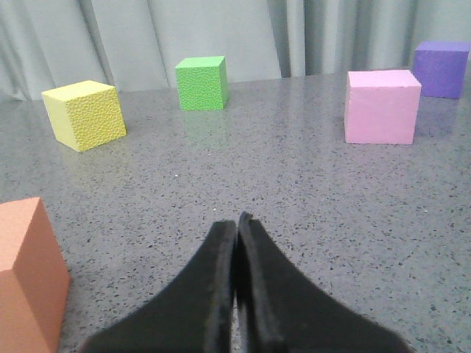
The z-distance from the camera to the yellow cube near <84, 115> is 0.395 metres.
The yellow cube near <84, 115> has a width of 0.085 metres.
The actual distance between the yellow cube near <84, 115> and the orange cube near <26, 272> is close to 0.259 metres.
